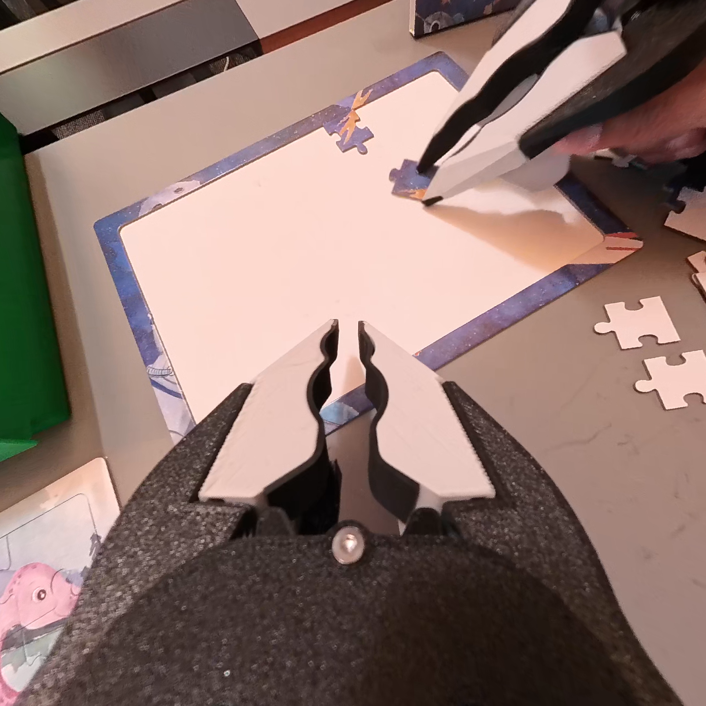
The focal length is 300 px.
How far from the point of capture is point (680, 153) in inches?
6.27

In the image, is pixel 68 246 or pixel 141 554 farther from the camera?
pixel 68 246

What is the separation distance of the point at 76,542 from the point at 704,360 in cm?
35.0

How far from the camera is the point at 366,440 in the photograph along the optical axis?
16.3cm

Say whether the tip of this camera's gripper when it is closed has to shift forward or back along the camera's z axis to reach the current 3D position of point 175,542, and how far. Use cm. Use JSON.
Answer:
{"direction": "back", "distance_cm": 9.7}

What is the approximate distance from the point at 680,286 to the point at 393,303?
0.546 ft

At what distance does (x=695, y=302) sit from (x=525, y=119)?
14.5 centimetres

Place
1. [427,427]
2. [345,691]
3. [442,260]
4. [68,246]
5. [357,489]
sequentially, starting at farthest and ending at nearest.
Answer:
[68,246], [442,260], [357,489], [427,427], [345,691]

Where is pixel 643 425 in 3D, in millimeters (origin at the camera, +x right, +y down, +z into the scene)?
(151, 38, 154)

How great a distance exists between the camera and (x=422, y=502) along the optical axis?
66 millimetres

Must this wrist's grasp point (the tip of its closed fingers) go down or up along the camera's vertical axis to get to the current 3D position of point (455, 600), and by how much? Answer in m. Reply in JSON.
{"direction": "down", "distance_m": 0.052}

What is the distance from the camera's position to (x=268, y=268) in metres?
0.197

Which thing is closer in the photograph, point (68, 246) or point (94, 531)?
point (94, 531)

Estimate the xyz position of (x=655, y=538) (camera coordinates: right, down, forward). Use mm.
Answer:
(143, 88, 141)

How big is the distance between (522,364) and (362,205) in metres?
0.146

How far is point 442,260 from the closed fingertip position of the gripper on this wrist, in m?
0.081

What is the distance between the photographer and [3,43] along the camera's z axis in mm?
283

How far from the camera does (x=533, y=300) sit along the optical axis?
6.97 inches

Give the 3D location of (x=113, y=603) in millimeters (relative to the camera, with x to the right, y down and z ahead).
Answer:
(-39, 40, 48)

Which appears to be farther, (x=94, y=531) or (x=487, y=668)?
(x=94, y=531)

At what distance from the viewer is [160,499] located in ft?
0.204

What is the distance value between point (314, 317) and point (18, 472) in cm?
19.3

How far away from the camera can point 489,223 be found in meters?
0.193

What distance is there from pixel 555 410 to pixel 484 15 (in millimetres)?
320

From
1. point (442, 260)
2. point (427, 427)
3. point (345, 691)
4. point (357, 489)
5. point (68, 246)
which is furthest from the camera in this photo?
point (68, 246)

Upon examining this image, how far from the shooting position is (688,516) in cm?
14.2

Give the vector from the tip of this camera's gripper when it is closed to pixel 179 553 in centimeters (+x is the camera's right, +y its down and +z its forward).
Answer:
(-3.1, 5.1, -9.9)
